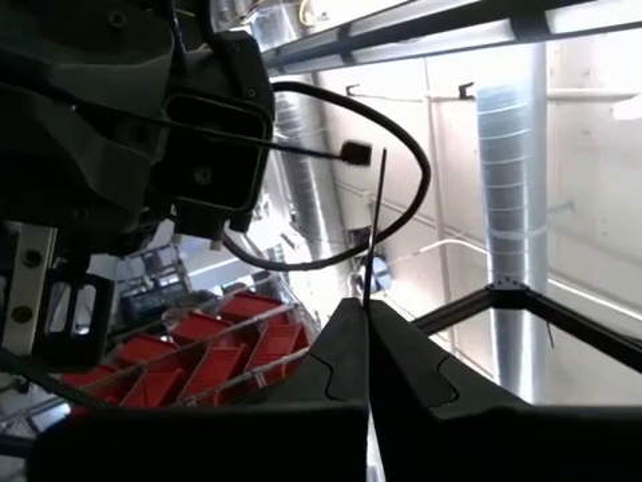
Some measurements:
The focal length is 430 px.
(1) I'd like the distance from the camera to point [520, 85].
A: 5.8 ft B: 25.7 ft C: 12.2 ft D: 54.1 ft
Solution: A: 5.8 ft
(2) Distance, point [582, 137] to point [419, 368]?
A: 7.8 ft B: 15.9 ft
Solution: A: 7.8 ft
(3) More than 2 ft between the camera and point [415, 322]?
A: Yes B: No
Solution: A: Yes
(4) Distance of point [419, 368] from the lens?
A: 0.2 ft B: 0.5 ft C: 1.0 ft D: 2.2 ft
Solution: A: 0.2 ft
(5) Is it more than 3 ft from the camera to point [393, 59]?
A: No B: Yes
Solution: B: Yes
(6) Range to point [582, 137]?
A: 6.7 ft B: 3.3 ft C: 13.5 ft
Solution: A: 6.7 ft
